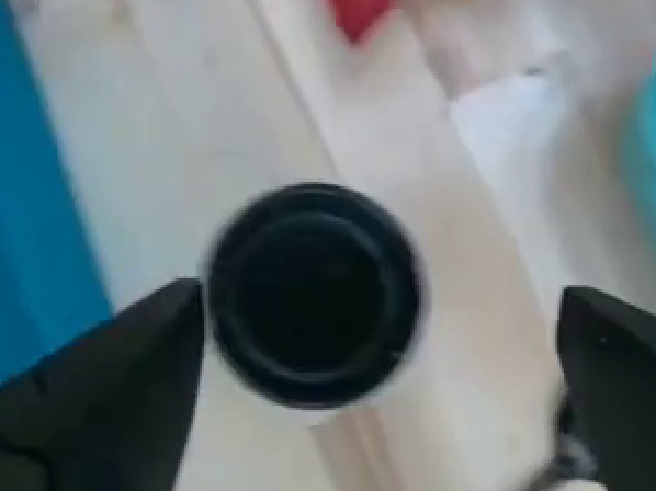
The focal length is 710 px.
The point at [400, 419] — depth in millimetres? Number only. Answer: 241
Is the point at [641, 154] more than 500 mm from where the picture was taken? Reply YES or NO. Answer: NO
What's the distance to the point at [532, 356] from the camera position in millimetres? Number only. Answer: 237
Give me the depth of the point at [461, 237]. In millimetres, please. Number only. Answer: 239
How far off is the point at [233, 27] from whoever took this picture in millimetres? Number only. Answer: 245
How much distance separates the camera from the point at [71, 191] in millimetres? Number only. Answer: 245
